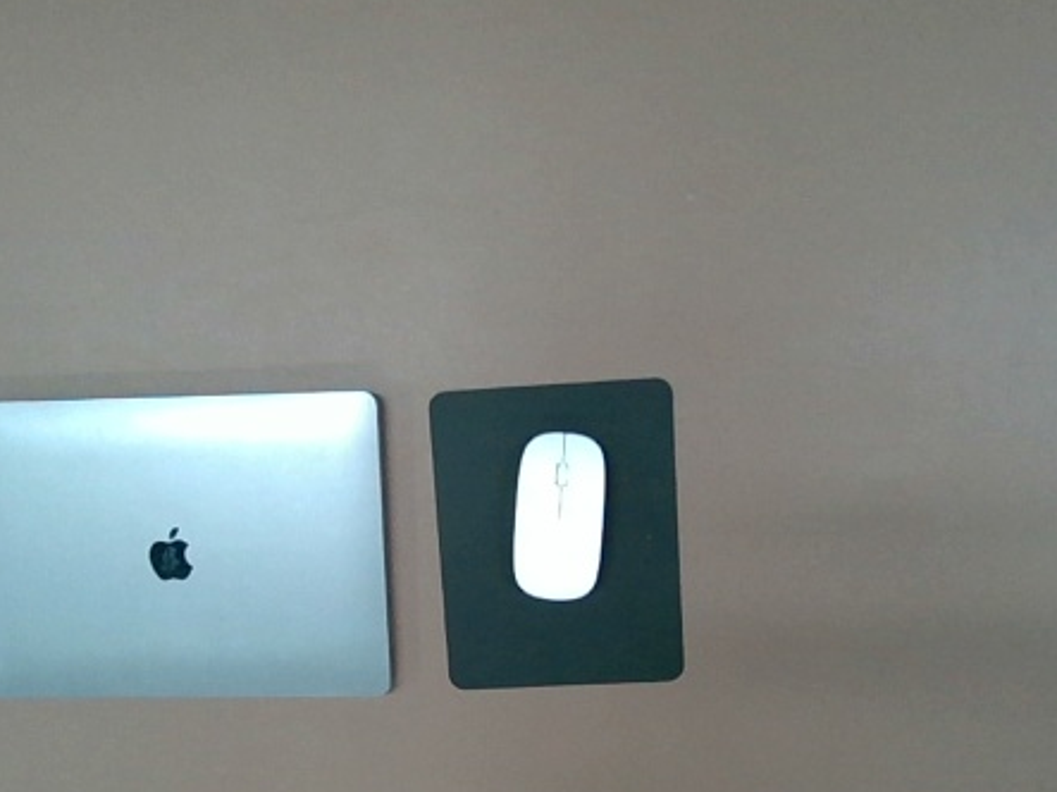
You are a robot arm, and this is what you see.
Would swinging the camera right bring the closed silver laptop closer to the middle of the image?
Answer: no
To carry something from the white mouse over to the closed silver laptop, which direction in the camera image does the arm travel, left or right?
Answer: left
